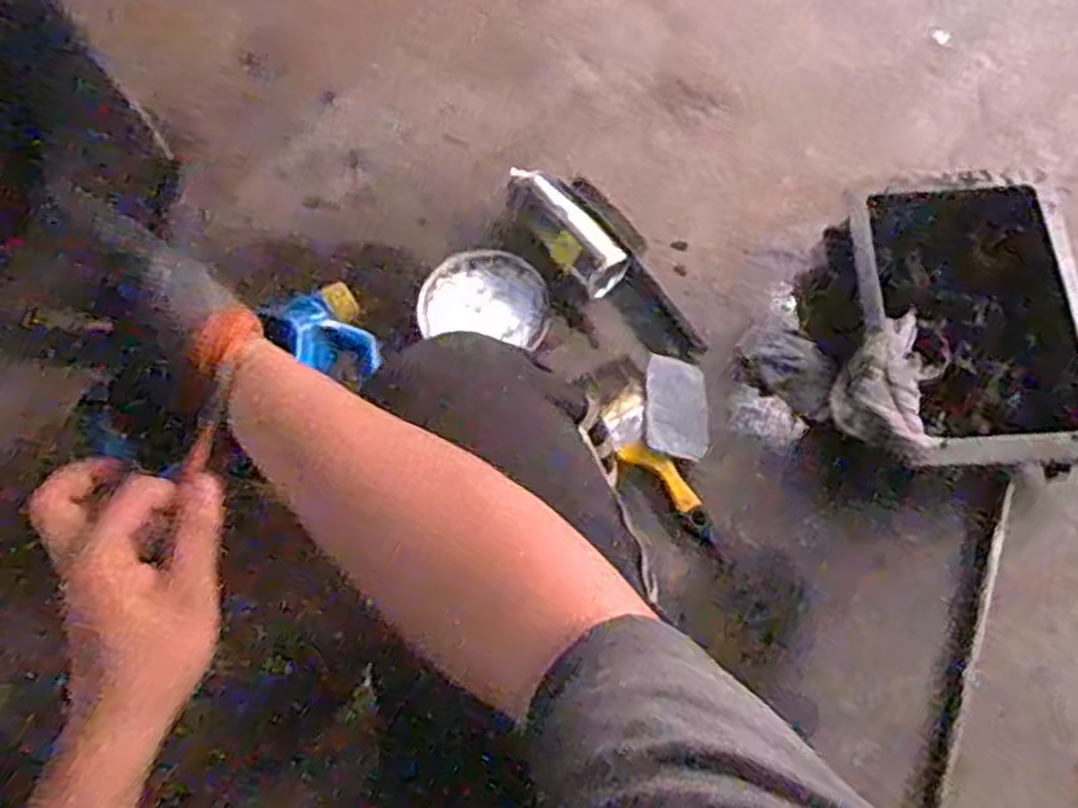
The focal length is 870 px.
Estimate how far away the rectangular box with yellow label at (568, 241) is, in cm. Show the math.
Opposite edges: (509, 172), (619, 282)
Physical size ~ 18.6 cm
Apparent size = sqrt((619 - 509)**2 + (282 - 172)**2) = 156 px
Distance = focal length * physical size / apparent size = 870 * 18.6 / 156 = 103.7 cm
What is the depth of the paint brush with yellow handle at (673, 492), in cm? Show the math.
Opposite edges: (619, 450), (714, 544)
Physical size ~ 14.5 cm
Apparent size = sqrt((714 - 619)**2 + (544 - 450)**2) = 134 px
Distance = focal length * physical size / apparent size = 870 * 14.5 / 134 = 94.1 cm
